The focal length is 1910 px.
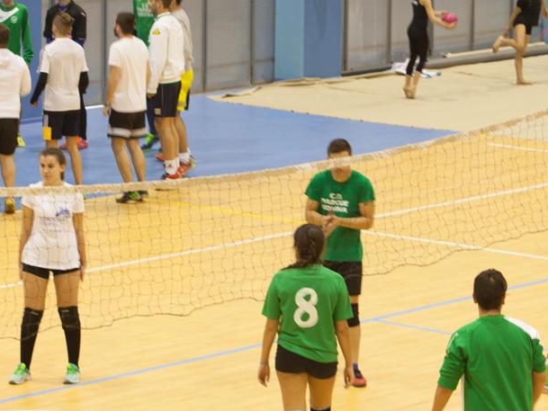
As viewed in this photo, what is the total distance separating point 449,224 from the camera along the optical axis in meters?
22.2

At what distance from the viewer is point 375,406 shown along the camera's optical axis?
15174 millimetres

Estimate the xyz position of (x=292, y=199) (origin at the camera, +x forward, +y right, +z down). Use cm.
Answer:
(2358, 23, -8)

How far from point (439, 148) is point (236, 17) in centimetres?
554

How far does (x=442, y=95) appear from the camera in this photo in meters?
31.5

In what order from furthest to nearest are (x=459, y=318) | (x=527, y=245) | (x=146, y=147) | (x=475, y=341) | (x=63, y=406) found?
(x=146, y=147), (x=527, y=245), (x=459, y=318), (x=63, y=406), (x=475, y=341)

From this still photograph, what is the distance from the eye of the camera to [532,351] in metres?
11.1

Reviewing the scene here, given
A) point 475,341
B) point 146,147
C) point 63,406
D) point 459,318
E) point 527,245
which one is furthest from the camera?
point 146,147

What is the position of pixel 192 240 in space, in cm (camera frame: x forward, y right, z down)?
(2109, -90, 39)

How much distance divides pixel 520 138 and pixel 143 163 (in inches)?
282

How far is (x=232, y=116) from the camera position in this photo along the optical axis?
97.2 feet

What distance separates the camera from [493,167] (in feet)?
83.9

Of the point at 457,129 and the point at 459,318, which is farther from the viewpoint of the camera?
the point at 457,129

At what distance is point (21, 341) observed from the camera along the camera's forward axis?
1561cm

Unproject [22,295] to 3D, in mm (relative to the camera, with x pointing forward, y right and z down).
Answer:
(18902, -2480, 889)

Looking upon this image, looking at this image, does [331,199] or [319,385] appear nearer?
[319,385]

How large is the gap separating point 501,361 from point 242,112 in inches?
755

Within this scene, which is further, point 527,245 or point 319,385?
point 527,245

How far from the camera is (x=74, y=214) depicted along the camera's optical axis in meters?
15.3

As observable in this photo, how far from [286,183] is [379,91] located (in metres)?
7.44

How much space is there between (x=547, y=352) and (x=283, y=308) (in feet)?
15.1

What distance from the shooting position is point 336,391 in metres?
15.6

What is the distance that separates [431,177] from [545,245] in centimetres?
398
